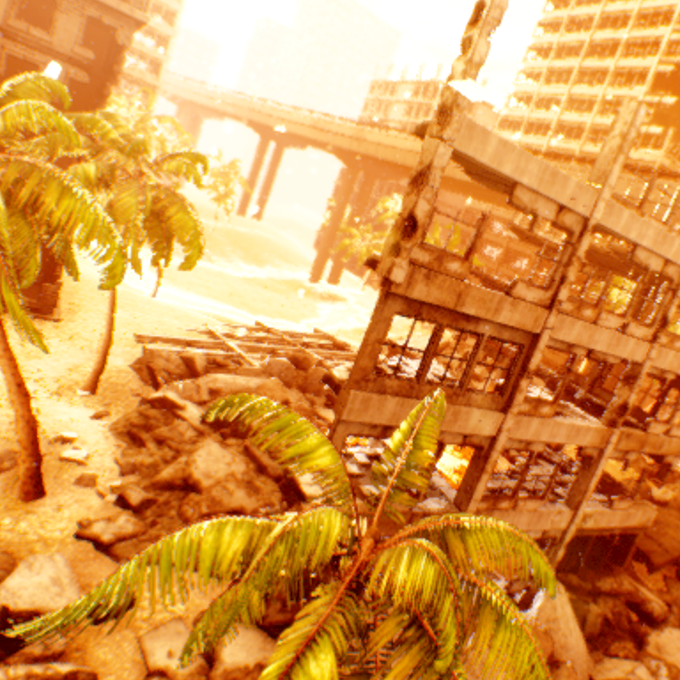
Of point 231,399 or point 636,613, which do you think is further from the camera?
point 636,613

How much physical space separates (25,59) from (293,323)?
34047 mm

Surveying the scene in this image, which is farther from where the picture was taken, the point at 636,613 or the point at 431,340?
the point at 636,613

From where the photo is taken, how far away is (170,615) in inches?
582

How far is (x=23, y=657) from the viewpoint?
12289 mm

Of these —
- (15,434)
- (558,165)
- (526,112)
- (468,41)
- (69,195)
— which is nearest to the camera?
(468,41)

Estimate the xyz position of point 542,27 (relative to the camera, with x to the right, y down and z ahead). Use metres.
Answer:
(25.10, -38.73, 65.18)

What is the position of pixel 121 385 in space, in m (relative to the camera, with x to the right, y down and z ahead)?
(-9.02, 1.82, 26.12)

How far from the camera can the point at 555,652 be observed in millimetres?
15929

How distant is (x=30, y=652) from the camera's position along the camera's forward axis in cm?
1247

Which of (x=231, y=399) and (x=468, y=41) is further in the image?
(x=468, y=41)

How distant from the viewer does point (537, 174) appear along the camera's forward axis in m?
12.2

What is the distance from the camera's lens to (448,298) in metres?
12.5

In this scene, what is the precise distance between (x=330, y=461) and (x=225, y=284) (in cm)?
5891

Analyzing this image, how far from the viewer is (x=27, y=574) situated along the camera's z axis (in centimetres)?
1375

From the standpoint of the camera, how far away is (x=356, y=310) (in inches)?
2766

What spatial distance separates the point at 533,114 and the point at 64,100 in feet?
190

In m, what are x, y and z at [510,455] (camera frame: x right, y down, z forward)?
(6.66, 4.43, 21.23)

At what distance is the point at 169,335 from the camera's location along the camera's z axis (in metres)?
34.6

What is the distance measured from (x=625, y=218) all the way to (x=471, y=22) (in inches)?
263

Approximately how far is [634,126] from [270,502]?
1510cm

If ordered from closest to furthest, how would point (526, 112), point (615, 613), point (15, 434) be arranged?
point (615, 613) < point (15, 434) < point (526, 112)

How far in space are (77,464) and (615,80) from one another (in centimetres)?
6317
